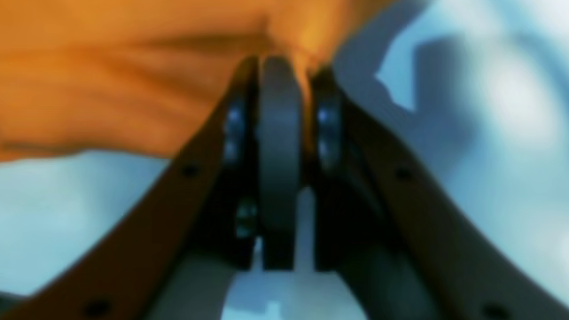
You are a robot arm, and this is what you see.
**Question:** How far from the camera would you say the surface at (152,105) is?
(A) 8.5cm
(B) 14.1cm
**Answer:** (B)

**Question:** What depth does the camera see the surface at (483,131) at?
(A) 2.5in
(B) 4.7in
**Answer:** (B)

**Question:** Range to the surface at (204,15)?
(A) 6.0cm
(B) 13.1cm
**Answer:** (B)

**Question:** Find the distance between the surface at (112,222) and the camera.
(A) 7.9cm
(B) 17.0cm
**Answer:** (B)

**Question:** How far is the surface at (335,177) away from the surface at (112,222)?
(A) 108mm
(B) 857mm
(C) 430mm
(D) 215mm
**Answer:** (A)

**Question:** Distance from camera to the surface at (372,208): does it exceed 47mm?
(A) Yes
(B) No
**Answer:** (A)

